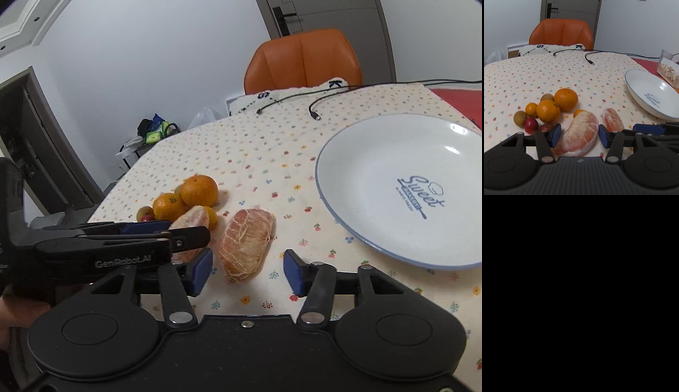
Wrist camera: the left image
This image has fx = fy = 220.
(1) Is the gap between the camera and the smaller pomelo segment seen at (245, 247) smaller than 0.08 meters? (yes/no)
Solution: no
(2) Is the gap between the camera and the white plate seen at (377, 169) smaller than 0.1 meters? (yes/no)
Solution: no
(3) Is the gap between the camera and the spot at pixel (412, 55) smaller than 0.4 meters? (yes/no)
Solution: no
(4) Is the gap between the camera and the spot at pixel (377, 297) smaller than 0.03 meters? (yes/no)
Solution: no
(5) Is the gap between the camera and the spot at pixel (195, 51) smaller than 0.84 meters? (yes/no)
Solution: no
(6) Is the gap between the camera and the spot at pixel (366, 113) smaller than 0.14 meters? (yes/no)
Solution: no
